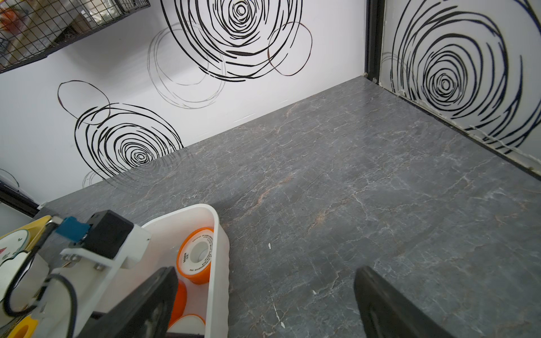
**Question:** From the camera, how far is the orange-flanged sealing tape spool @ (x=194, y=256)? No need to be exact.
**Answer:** 28cm

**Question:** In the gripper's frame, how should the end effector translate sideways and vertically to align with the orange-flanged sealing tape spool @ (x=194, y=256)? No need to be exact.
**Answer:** left: 11cm / down: 15cm

